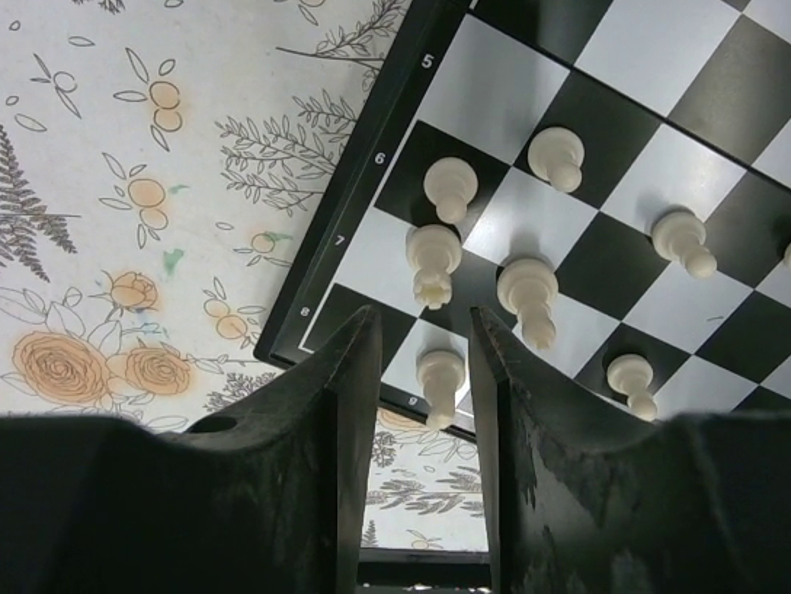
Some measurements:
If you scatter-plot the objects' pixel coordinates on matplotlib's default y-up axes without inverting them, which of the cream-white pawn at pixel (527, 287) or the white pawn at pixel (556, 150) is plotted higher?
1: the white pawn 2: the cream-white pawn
2
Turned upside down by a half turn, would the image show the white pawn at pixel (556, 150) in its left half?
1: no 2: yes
2
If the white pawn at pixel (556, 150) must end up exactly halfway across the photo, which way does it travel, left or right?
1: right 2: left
2
